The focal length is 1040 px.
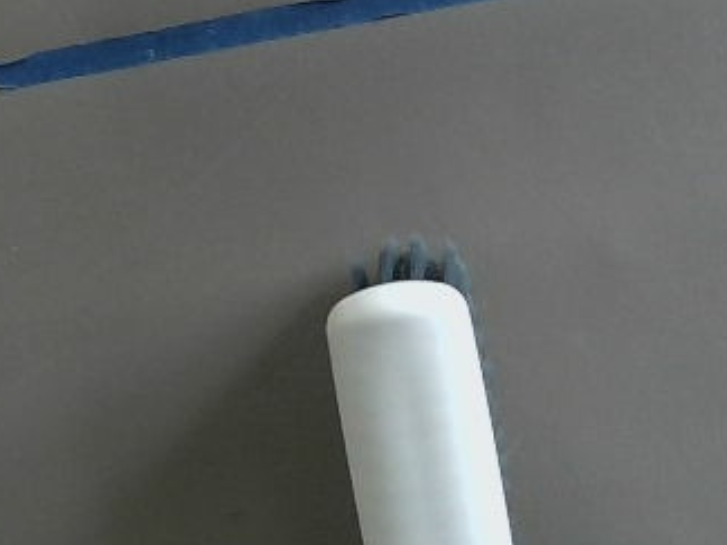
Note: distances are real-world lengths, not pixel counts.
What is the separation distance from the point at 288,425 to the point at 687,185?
148 mm

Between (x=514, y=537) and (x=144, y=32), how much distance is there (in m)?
0.200

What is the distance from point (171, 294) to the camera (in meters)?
0.340

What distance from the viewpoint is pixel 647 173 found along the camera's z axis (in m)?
0.315

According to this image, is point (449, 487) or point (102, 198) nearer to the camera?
point (449, 487)

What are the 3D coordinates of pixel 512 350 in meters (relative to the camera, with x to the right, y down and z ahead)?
(0.047, 0.025, 0.327)

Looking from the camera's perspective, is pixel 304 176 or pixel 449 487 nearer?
pixel 449 487

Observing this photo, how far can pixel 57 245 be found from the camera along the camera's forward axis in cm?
34.2

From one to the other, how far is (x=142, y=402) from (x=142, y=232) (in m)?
0.056

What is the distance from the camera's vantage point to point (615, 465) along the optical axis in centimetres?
32.8

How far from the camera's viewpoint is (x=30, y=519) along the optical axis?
356 millimetres

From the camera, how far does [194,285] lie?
1.110 feet

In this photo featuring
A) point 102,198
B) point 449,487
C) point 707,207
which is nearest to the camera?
point 449,487

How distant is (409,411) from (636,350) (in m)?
0.089

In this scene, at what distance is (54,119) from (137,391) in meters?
0.092

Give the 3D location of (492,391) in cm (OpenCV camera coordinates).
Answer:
(4.1, 3.8, 33.0)

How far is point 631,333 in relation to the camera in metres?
0.322

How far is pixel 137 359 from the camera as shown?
1.129ft

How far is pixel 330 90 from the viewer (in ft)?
1.064

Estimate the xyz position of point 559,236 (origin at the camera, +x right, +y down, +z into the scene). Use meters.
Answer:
(0.061, -0.011, 0.321)

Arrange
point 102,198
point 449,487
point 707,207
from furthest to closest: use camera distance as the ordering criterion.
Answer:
1. point 102,198
2. point 707,207
3. point 449,487

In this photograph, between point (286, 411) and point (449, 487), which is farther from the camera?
point (286, 411)

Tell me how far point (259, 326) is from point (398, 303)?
0.078 metres
